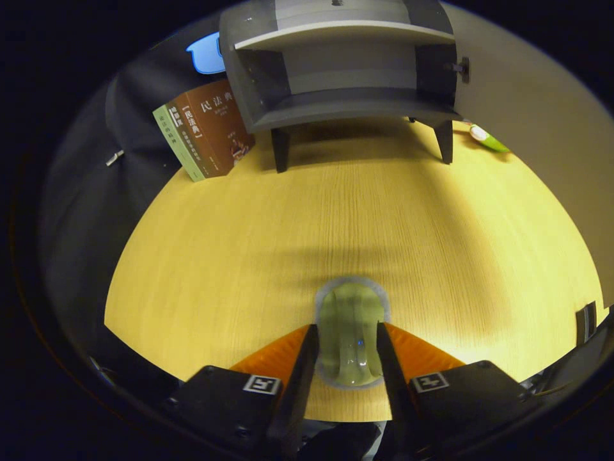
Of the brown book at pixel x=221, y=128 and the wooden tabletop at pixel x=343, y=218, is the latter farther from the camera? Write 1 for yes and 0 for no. 0
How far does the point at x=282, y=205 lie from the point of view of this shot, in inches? 14 in
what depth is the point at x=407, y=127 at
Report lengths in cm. 47 cm
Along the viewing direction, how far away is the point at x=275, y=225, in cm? 33 cm
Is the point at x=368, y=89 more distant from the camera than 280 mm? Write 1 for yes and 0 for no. 1
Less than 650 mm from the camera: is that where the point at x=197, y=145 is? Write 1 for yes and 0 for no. 1
